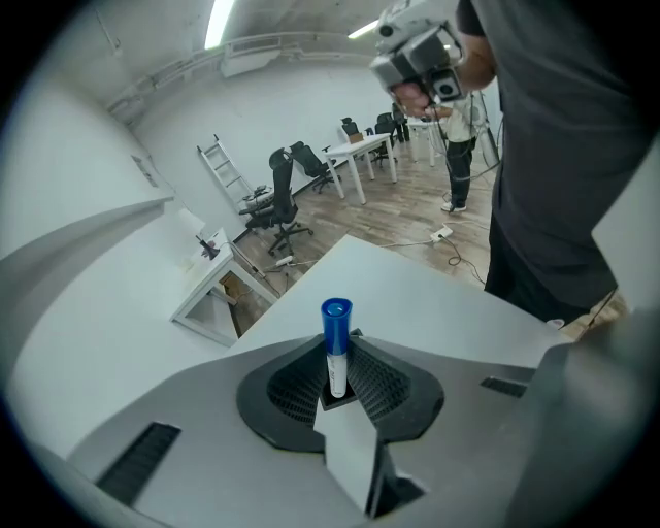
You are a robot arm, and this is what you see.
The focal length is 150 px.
Q: How much distance lies between the spot at pixel (461, 223) and the spot at pixel (297, 217), point to point? (in feet)
A: Roughly 7ft
Q: Give me the range from the camera to the spot at pixel (430, 202). (in feet)
A: Roughly 5ft
Q: What distance separates the spot at pixel (297, 217) from the camera? (in feet)
A: Roughly 8ft
Q: Estimate the camera's range to the spot at pixel (416, 157). (in feet)
A: Roughly 8ft
Q: Now determine: the spot at pixel (343, 232) or the spot at pixel (461, 223), which is farther from the camera?
A: The spot at pixel (343, 232)
Q: From this vantage point, how far off is the spot at pixel (429, 194)? (in feet)
A: Roughly 5ft
Q: From where this photo was taken, how far away is the spot at pixel (419, 169)? (in feet)
A: Roughly 7ft
